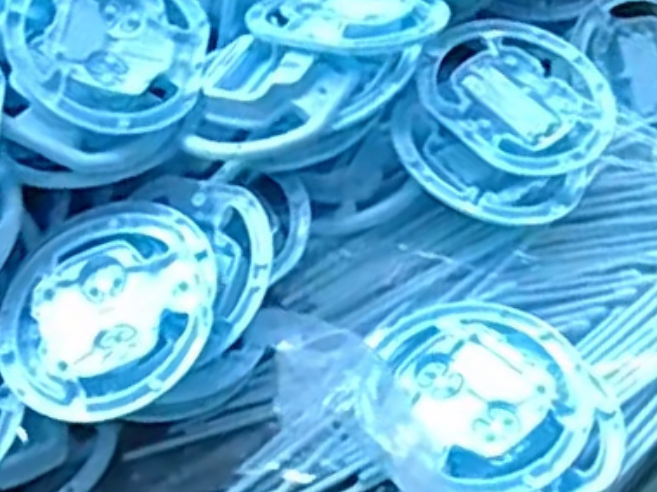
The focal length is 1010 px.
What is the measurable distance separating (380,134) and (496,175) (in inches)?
2.58

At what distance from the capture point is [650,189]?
580mm

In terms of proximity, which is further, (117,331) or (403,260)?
(403,260)

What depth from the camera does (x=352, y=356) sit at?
50.9 cm

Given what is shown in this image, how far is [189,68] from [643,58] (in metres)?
0.300

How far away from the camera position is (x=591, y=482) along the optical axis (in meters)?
0.456

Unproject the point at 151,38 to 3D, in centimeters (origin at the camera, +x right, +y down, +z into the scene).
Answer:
(-9.1, -10.7, 50.9)

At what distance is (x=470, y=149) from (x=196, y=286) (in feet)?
0.564

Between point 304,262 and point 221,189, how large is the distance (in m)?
0.063

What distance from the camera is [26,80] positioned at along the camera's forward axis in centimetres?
47.6

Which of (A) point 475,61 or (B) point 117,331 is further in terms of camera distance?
(A) point 475,61

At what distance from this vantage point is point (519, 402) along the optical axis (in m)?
0.478

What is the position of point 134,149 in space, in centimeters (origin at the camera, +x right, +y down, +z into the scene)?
(-9.7, -4.8, 49.7)

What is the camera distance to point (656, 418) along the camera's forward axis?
1.640ft

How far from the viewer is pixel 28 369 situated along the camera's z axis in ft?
1.516

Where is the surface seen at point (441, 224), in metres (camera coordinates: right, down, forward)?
(0.060, -0.012, 0.550)

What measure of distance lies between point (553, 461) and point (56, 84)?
0.288 meters

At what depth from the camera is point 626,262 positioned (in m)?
0.555

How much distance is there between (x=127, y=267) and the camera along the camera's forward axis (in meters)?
0.479

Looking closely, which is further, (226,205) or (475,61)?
(475,61)

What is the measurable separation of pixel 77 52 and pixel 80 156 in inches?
2.02
